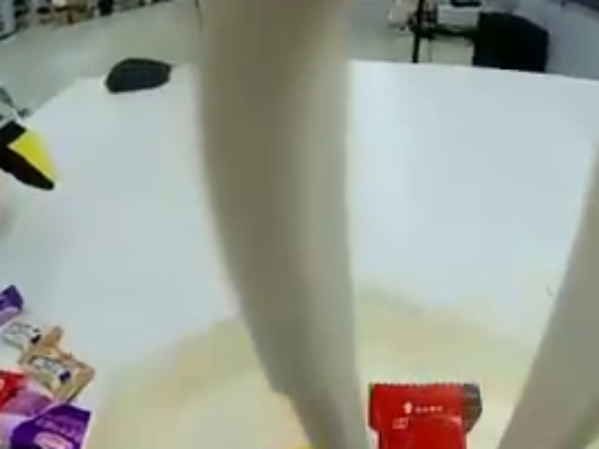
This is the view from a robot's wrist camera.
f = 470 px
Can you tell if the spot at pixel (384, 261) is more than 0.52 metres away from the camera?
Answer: no
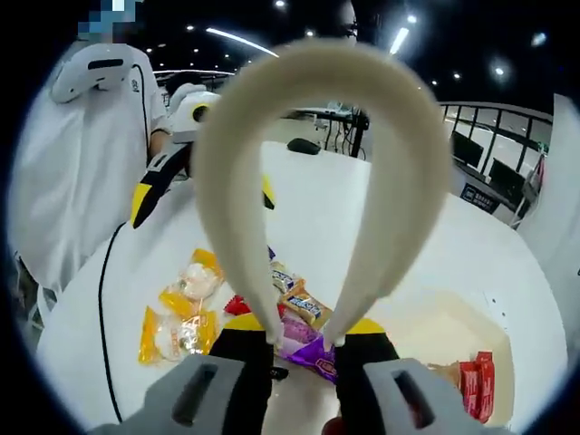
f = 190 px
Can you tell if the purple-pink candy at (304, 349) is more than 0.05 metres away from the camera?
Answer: yes
